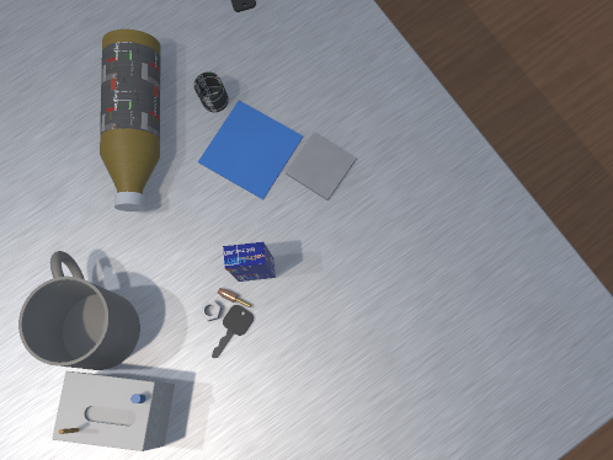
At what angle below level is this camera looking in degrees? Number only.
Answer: 75
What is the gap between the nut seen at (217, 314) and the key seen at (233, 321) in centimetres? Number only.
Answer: 0.5
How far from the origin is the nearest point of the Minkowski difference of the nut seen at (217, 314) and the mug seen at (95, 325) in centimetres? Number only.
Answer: 6.6
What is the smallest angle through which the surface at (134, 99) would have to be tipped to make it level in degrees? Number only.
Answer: 26
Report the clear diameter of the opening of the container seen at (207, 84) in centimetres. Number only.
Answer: 2.8
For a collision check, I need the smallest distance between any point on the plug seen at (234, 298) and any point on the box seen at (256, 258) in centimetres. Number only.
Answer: 1.3
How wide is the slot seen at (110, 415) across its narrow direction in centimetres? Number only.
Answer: 1.5
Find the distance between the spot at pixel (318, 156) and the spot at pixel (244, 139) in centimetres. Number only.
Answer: 8.6
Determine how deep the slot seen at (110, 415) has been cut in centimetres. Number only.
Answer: 0.5
